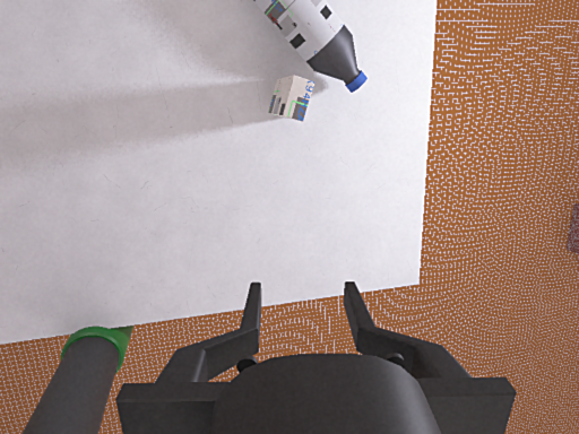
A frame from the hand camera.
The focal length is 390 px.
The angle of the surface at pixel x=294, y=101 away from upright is 89°.
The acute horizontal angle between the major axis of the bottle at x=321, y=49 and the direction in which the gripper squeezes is 45°.
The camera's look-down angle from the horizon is 70°.
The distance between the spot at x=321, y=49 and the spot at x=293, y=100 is 9.1 centimeters.
